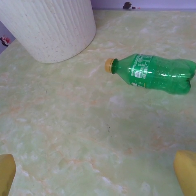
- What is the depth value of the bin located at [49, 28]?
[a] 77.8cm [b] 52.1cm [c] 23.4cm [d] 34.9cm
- [d] 34.9cm
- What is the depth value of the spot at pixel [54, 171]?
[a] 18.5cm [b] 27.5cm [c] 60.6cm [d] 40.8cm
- [b] 27.5cm
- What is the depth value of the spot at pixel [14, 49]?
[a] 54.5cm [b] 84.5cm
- [a] 54.5cm
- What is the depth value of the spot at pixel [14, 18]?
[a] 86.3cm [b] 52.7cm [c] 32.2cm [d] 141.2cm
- [c] 32.2cm
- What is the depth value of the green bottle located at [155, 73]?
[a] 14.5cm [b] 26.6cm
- [b] 26.6cm
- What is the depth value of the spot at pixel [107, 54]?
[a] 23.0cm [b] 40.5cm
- [b] 40.5cm
